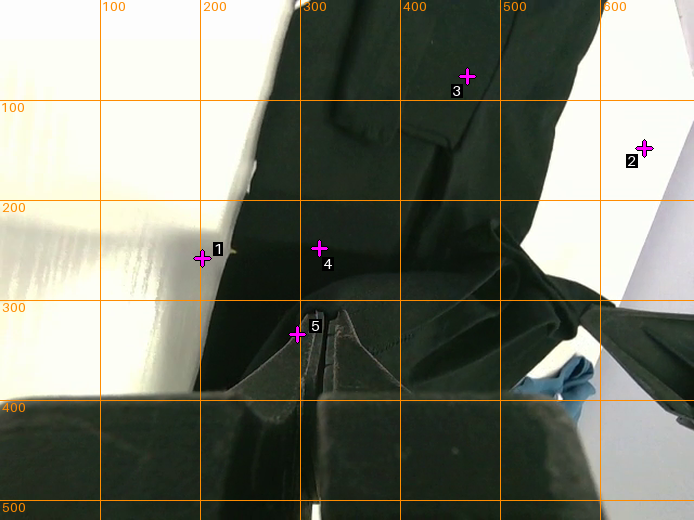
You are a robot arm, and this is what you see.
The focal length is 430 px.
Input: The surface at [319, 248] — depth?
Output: Roughly 21.7 cm
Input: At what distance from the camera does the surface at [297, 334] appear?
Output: Roughly 11.6 cm
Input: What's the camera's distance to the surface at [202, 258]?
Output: Roughly 18.8 cm
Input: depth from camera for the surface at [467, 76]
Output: Roughly 24.2 cm
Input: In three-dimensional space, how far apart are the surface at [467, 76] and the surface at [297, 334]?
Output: Roughly 19.8 cm
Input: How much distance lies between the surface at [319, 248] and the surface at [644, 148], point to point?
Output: Roughly 50.8 cm
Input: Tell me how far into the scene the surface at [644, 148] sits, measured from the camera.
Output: Roughly 51.8 cm
